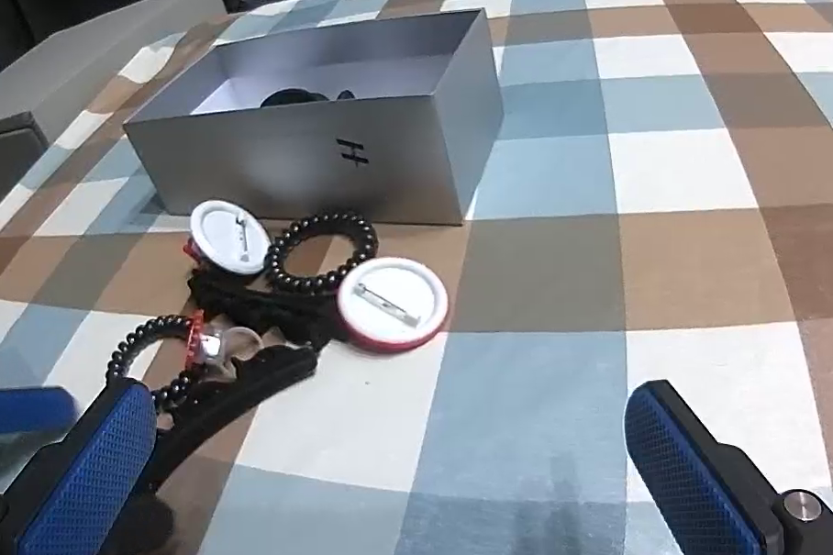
Query: The round white badge located at 390,300 — depth? Reply in plain English.
Result: Seen from the camera, the round white badge located at 390,300 lies at a depth of 21.0 cm.
Query: Planning a pinch grasp: is the round white badge located at 390,300 narrower than the 9 cm finger gap? (yes/no)
Result: Yes
Query: Give me the depth of the grey box located at 405,150. Reply in plain English.
Result: The distance between the camera and the grey box located at 405,150 comes out to 22.9 cm.
